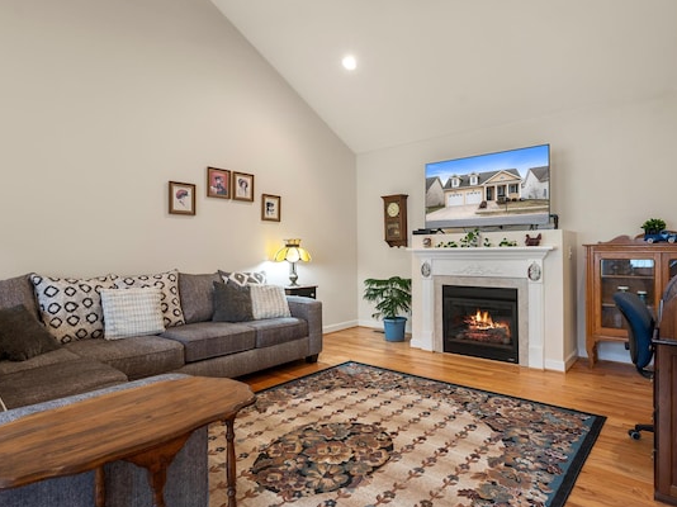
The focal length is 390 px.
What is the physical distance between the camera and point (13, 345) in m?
2.47

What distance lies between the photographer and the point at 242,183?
458 cm

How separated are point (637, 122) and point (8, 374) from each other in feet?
17.3

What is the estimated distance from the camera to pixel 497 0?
3.31 meters

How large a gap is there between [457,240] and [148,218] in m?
3.26

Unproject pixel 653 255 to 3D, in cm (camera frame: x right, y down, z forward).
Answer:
(282, 2, 337)

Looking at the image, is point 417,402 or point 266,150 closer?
point 417,402

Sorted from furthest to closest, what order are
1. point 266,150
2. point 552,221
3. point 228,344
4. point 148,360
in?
point 266,150, point 552,221, point 228,344, point 148,360

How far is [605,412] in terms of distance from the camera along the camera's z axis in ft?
8.79

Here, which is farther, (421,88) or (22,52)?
(421,88)

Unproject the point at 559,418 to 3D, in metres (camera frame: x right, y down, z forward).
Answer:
(1.49, 1.11, 2.59)

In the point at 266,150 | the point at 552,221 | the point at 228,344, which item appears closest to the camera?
the point at 228,344

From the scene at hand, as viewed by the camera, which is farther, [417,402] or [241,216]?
[241,216]

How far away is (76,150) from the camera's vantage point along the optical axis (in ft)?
11.2

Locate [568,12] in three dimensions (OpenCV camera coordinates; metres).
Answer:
(1.94, -2.03, 3.19)

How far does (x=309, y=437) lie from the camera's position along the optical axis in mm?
2420

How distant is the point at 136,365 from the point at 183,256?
1520 mm

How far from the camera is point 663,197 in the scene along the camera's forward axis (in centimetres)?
353

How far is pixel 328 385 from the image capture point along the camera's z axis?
3368mm

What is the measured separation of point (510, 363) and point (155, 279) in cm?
350

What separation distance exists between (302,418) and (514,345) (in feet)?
7.81

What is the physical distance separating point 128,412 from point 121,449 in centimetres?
26

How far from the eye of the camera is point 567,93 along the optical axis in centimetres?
389
